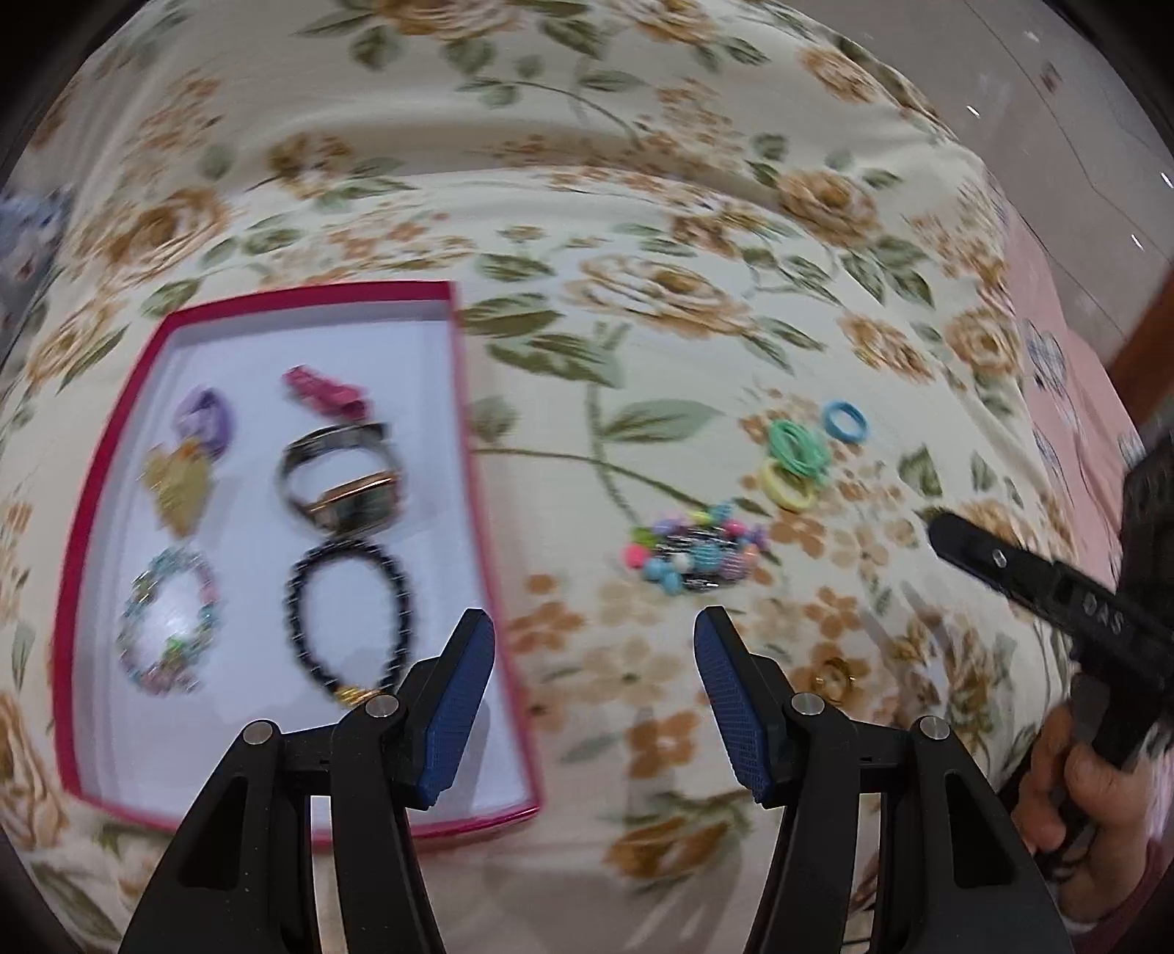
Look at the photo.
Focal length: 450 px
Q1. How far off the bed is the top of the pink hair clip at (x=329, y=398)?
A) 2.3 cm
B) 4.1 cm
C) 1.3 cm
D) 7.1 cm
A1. A

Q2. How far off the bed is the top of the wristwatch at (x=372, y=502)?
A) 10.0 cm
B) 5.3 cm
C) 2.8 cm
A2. C

